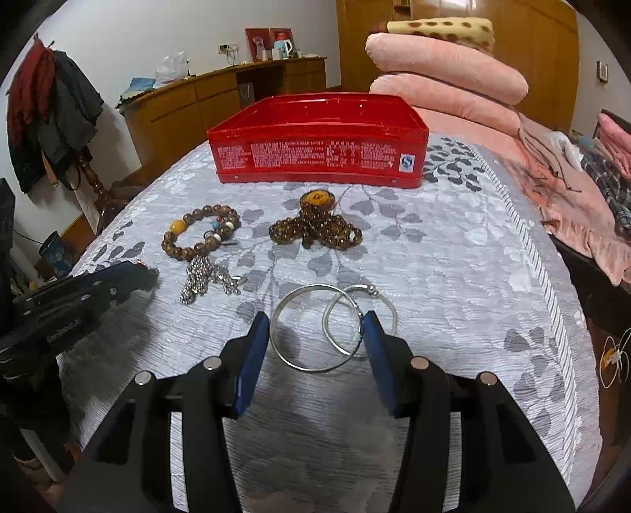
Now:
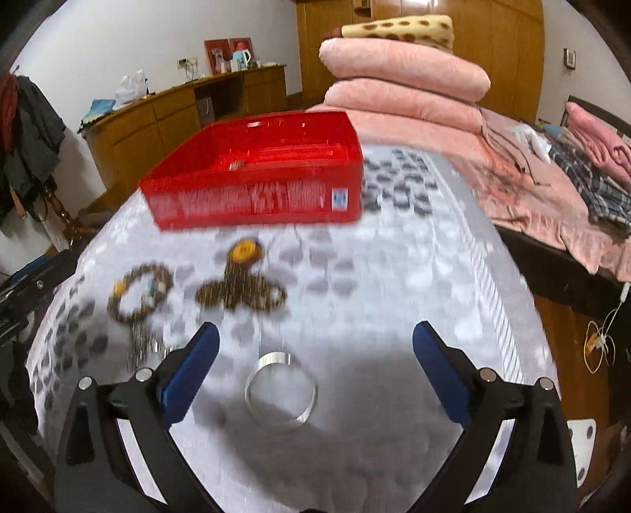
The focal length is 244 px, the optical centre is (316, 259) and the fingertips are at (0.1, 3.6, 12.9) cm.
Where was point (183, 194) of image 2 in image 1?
[256, 144]
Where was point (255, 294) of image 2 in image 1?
[332, 233]
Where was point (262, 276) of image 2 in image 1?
[340, 217]
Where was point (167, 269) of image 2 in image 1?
[234, 210]
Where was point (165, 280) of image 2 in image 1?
[232, 219]
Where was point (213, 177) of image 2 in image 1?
[289, 131]
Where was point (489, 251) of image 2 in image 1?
[532, 226]
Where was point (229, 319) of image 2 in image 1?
[305, 252]
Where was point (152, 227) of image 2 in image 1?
[212, 180]
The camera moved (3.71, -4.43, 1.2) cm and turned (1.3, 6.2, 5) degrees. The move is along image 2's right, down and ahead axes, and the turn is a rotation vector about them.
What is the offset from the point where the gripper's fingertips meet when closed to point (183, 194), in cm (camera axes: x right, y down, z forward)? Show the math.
In image 1: (256, 144)
Lens distortion: too large to triangulate
Depth ~ 21.6 cm
Right of the camera ~ -13.6 cm
Down from the camera ~ -6.6 cm
Offset = (right, down, depth) - fingertips = (-13.6, -6.6, 21.6) - (0.1, 3.6, 12.9) = (-13.7, -10.2, 8.7) cm
Would the fingertips close on that exact spot? no
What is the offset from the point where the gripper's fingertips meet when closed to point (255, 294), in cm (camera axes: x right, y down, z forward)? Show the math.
In image 1: (332, 233)
Lens distortion: small
Without the rotation = (332, 233) rotated by (-1.3, -6.2, -5) degrees = (304, 238)
Parallax in y = 238 - 294 = -56 px
Pixels from centre = 238 - 259 = -21 px
Depth = (focal length * move down - pixels from centre * move ahead) / parallax = (244 * (-4.43) - (-21) * 1.2) / (-56) = (-1080.92 - (-25.2)) / (-56) = -1055.72 / (-56) = 18.9 cm
Right of the camera ~ -4.9 cm
Down from the camera ~ 2.8 cm
Offset = (right, down, depth) - fingertips = (-4.9, 2.8, 18.9) - (0.1, 3.6, 12.9) = (-5.0, -0.8, 6.0) cm
Would the fingertips close on that exact spot? no
